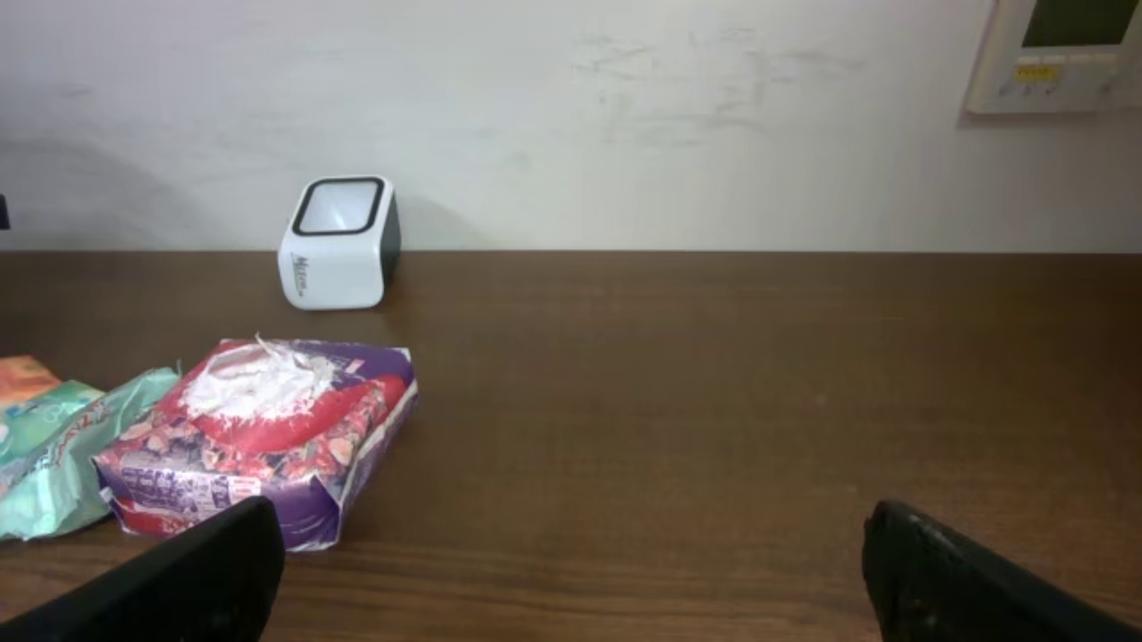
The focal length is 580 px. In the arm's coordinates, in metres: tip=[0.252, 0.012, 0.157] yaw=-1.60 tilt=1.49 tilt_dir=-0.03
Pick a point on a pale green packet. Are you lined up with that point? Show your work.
Pale green packet: at (54, 502)
Spot straight below the gripper: below the image
Error right in the image ≈ -0.256 m
Error up in the image ≈ 0.137 m
Image right, in the arm's axes = (cos(yaw), sin(yaw)) = (cos(-1.60), sin(-1.60)) = (-0.029, -1.000)
Image up, in the arm's axes = (-sin(yaw), cos(yaw)) = (1.000, -0.029)
Move = error right × image right + error up × image up = -0.256 × (-0.029, -1.000) + 0.137 × (1.000, -0.029) = (0.144, 0.252) m
Target = tip + move = (0.252, 0.012) + (0.144, 0.252) = (0.396, 0.264) m
Distance to move = √(0.144² + 0.252²) = 0.290 m
Lined up (within 0.02 m)? 0.290 ≥ 0.02, so no
